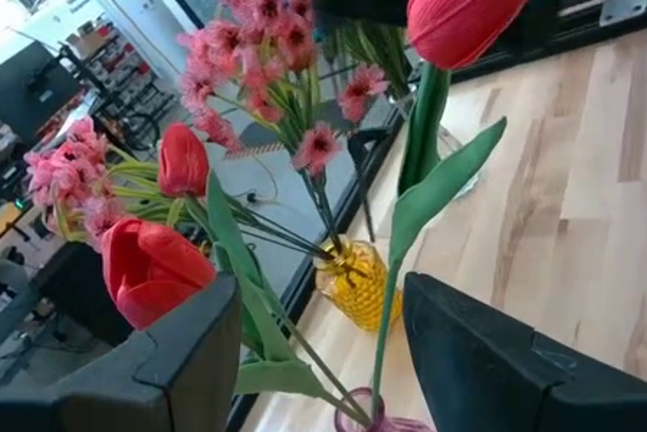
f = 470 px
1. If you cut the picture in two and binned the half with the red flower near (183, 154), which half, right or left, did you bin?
left
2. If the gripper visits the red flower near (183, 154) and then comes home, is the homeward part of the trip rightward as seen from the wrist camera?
yes
